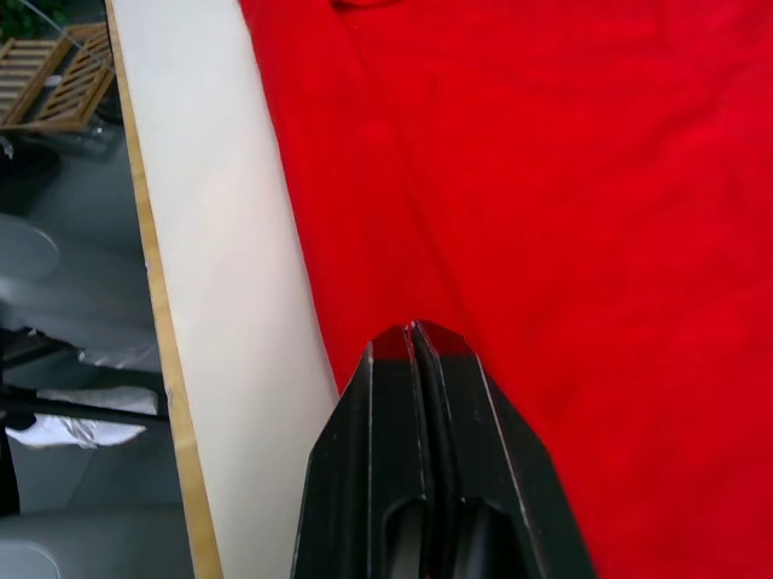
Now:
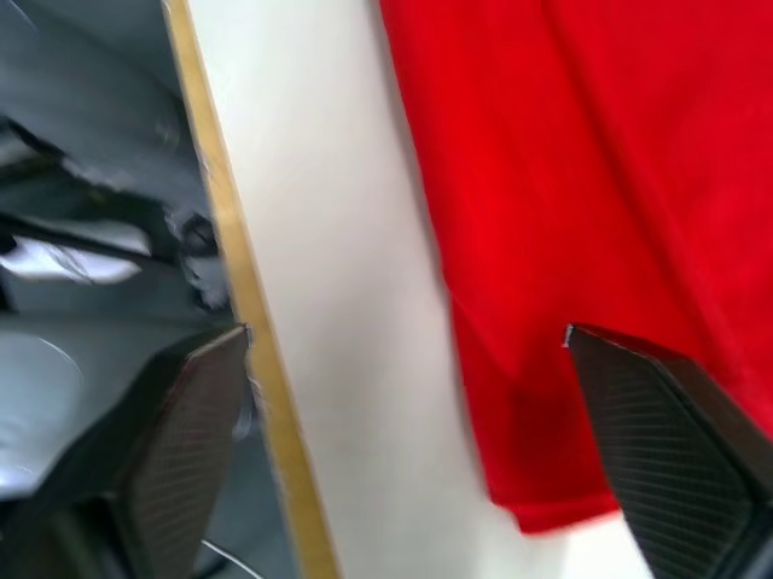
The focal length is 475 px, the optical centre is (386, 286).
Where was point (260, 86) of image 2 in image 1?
[214, 327]
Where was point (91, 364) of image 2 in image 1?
[74, 560]
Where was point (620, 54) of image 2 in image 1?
[493, 283]
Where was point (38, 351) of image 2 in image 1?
[23, 553]
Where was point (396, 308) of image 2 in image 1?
hidden
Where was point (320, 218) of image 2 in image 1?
[257, 439]
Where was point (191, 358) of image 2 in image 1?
on the gripper
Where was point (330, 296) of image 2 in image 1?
[262, 510]
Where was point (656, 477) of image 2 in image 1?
on the gripper
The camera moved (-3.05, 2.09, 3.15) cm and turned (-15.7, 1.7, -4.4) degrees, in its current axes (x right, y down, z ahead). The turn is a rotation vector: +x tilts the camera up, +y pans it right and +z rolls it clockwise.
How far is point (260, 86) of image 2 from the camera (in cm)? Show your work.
Match in image 1: (214, 327)
Lens distortion: small
Corrected for the turn = (214, 327) rotated by (15.7, -1.7, 4.4) degrees = (197, 181)
Disparity in y = 181 - 86 = 95 px
Pixels from centre = 181 - 286 = -105 px
Depth = (focal length * move down - pixels from centre * move ahead) / disparity = (475 * 2.09 - (-105) * 3.15) / 95 = (992.75 - (-330.75)) / 95 = 1323.5 / 95 = 13.9 cm
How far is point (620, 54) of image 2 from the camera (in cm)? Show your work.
Match in image 1: (493, 283)
Lens distortion: small
Corrected for the turn = (493, 283) rotated by (15.7, -1.7, 4.4) degrees = (487, 158)
Disparity in x = 487 - 620 = -133 px
Pixels from centre = 487 - 386 = 101 px
Depth = (focal length * move right - pixels from centre * move ahead) / disparity = (475 * (-3.05) - 101 * 3.15) / (-133) = (-1448.75 - 318.15) / (-133) = -1766.9 / (-133) = 13.3 cm
